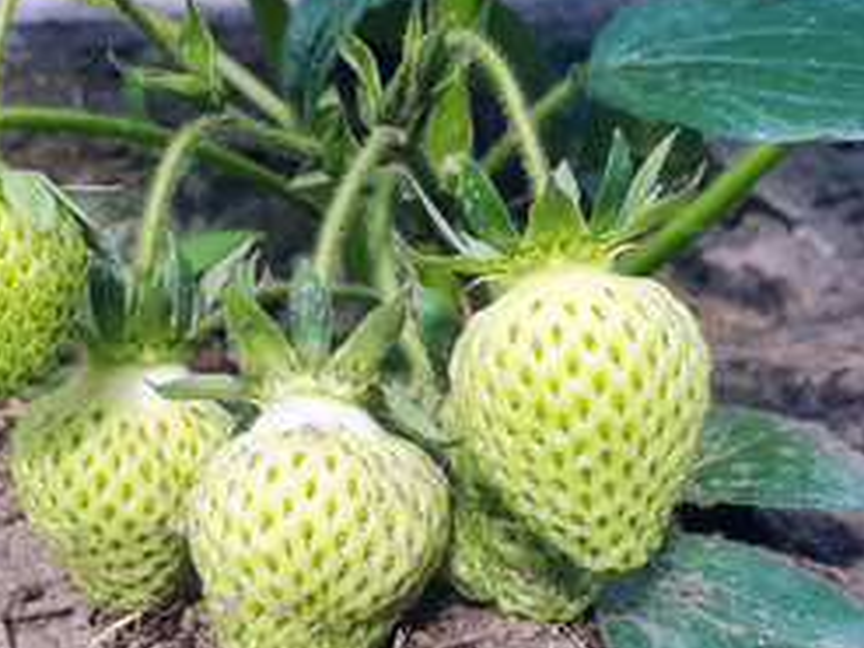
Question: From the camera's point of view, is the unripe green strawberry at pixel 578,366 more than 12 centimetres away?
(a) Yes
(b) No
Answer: a

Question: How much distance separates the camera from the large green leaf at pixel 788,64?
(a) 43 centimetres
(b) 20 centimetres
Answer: b

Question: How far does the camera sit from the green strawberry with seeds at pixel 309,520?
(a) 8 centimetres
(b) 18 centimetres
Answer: b

